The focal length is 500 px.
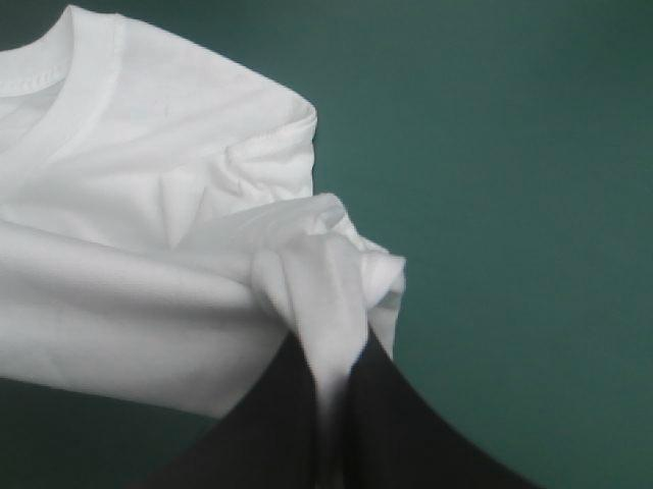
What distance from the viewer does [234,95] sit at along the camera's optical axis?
0.276 metres

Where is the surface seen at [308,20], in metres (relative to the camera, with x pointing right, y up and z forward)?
(-0.009, 0.112, 0.284)

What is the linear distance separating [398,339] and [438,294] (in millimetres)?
32

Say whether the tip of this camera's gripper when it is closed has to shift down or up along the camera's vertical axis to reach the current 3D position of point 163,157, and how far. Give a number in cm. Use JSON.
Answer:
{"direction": "up", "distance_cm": 6.5}

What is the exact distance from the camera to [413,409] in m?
0.080

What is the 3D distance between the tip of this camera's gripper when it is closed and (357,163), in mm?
169

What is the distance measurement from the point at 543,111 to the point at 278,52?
15.2 centimetres

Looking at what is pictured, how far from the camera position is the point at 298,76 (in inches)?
11.06

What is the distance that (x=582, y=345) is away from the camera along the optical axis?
0.274 metres

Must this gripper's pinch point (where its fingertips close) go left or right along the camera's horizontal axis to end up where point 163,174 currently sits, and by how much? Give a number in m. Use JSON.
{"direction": "left", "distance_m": 0.083}

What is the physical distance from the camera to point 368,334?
107 mm

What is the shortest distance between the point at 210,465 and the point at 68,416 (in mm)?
237

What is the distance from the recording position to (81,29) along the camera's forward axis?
26.8 cm

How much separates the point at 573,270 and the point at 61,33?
0.304 metres

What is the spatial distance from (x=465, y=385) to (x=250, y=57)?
0.700 feet

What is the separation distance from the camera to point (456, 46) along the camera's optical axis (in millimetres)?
286

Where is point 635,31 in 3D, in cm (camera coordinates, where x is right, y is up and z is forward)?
(17.8, 10.9, 29.2)

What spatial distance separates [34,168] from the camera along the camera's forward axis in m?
0.253

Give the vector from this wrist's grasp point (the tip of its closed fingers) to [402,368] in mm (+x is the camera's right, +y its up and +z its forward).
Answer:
(40, -46, 147)

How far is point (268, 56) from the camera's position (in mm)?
281

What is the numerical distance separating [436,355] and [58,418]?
0.197 metres

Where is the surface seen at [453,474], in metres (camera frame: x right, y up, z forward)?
(0.016, -0.031, 0.062)
